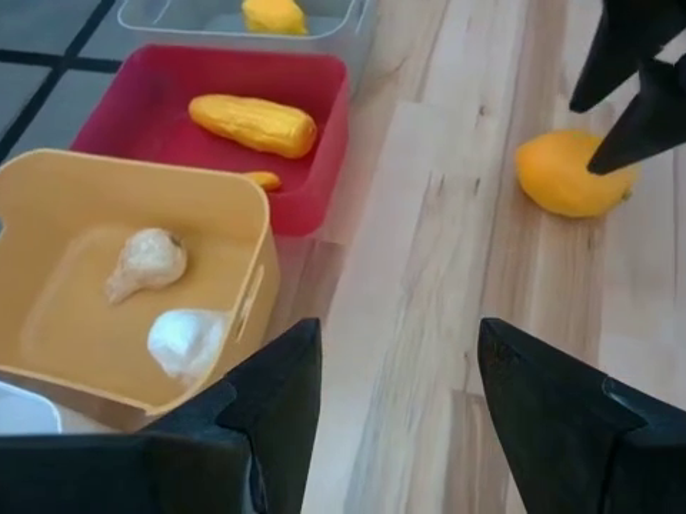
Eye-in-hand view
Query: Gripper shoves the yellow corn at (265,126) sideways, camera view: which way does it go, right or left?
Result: left
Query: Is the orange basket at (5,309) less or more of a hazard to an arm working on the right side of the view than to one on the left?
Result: less
